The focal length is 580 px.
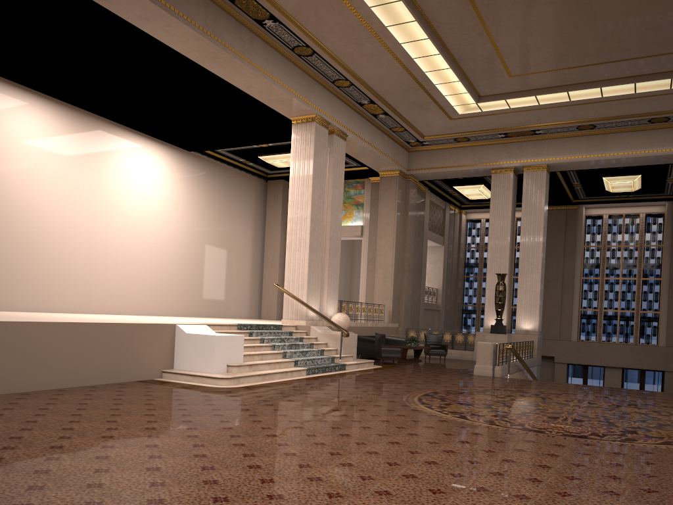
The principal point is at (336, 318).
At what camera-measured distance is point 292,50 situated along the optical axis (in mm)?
13184

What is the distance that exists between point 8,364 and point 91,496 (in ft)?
15.9

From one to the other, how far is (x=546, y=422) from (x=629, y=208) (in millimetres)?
19497

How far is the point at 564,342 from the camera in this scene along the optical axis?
23922 mm

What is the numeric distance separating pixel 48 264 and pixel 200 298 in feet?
18.7

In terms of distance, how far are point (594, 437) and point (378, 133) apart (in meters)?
13.4

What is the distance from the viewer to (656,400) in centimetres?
1058

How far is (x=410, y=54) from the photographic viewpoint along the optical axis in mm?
13268

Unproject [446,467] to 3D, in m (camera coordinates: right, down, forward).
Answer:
(0.95, 1.28, 5.00)

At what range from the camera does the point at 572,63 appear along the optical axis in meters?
13.6

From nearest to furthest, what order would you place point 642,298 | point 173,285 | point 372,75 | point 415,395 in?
point 415,395, point 372,75, point 173,285, point 642,298

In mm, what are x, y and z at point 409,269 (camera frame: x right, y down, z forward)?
(2631, -1785, 20789)

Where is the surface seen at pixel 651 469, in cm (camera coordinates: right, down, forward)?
(287, 137, 527)

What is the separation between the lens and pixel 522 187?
2150 centimetres

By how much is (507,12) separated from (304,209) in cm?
634

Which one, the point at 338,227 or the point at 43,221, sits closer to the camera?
the point at 43,221

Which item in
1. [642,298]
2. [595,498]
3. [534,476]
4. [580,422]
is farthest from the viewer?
[642,298]

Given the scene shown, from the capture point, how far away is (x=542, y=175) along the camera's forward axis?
18.4 metres

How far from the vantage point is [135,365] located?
9.66m

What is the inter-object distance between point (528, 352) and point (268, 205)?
36.6 feet

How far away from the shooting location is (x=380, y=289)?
20.1 m

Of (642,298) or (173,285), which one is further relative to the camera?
(642,298)

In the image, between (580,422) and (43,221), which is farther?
(43,221)
